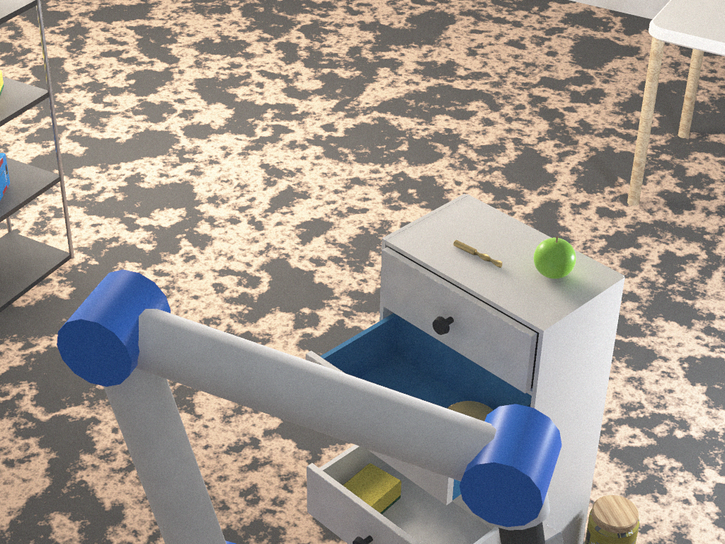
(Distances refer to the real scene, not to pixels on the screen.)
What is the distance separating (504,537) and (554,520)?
465 millimetres

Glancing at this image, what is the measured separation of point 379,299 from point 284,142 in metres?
0.71

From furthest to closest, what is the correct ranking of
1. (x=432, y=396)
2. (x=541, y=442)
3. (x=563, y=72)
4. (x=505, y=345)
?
(x=563, y=72)
(x=432, y=396)
(x=505, y=345)
(x=541, y=442)

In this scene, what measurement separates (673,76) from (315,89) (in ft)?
3.31

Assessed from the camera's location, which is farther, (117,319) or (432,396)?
(432,396)

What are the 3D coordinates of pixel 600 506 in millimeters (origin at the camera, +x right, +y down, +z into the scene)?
(388, 381, 2178)

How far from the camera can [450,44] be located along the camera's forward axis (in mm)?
3893

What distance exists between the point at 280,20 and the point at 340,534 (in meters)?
2.23

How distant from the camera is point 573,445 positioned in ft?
6.79

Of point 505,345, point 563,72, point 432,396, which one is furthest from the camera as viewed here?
point 563,72

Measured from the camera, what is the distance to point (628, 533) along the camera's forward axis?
2.15 meters

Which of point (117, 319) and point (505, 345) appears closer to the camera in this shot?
point (117, 319)

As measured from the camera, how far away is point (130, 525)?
7.591ft

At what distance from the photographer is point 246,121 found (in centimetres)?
349.6

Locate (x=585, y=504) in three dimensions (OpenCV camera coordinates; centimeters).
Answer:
(36.8, 38.3, 220.3)

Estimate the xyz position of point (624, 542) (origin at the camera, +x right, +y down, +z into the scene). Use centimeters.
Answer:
(42.2, 43.7, 215.7)

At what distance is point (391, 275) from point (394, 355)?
179 millimetres

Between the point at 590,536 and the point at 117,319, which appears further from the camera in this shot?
the point at 590,536

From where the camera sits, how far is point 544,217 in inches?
123.67

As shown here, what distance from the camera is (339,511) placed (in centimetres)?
210.0

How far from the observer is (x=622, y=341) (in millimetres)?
2758

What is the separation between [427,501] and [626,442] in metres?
0.50

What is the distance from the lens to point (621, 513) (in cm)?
216.5
